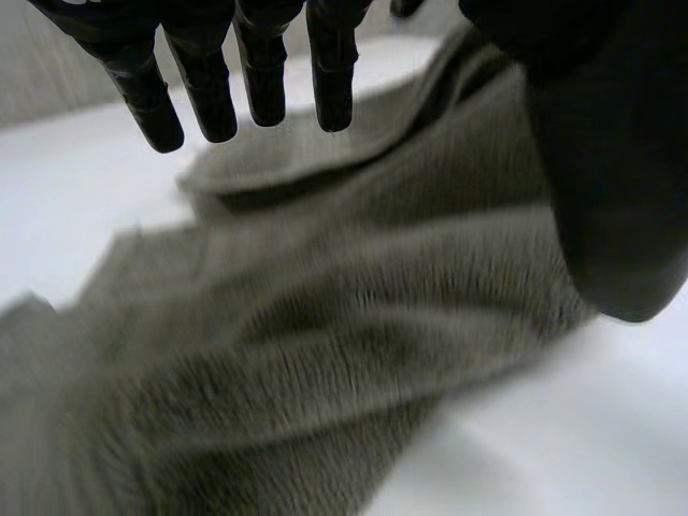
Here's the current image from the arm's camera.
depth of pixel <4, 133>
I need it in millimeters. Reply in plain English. I'd estimate 527 mm.
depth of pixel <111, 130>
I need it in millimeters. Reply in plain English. I'd estimate 535 mm.
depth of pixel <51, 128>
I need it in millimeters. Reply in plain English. I'd estimate 541 mm.
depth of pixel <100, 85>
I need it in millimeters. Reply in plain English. I'd estimate 594 mm.
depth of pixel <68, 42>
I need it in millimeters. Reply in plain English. I'd estimate 551 mm.
